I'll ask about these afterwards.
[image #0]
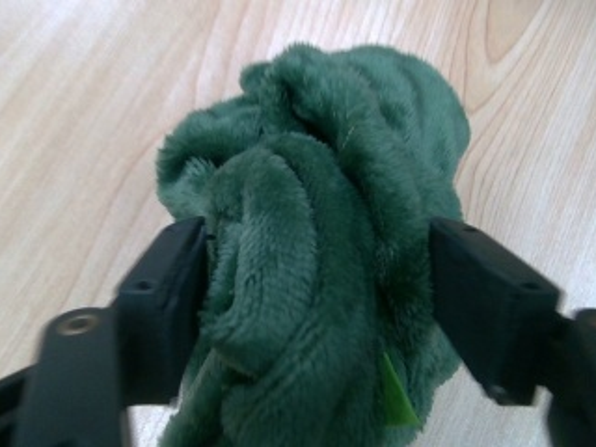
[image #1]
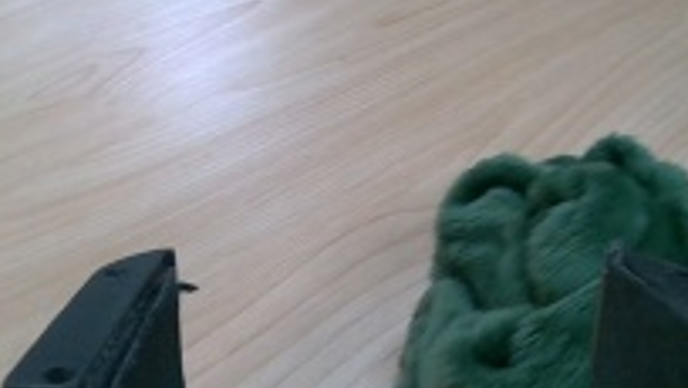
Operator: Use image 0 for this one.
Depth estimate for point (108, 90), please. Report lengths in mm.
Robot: Around 187 millimetres
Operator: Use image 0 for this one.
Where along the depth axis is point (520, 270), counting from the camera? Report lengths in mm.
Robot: Around 76 millimetres
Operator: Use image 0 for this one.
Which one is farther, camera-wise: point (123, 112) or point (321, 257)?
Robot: Point (123, 112)
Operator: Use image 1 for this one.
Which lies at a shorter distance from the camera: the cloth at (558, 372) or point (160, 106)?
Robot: The cloth at (558, 372)
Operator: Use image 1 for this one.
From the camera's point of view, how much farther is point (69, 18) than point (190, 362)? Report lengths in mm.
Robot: Around 127 millimetres
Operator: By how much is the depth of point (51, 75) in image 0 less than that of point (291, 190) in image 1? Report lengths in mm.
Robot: 109 millimetres
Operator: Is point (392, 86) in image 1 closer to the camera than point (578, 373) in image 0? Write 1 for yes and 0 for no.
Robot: 0
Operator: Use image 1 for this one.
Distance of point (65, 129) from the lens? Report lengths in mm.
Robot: Around 309 millimetres
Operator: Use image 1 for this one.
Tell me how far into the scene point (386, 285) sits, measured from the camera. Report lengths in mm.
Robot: Around 268 millimetres
